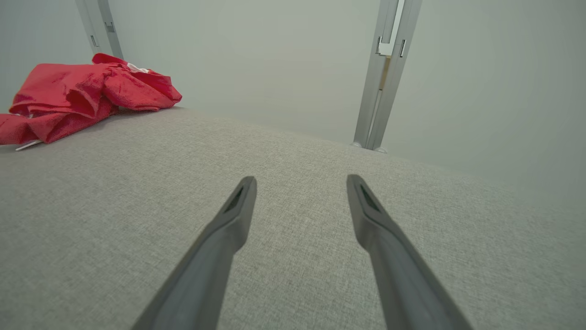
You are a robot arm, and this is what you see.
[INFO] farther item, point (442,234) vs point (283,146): Point (283,146)
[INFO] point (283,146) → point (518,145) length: 52.9 cm
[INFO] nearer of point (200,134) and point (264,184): Point (264,184)
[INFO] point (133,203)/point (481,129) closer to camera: Point (133,203)
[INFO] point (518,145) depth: 47.3 cm
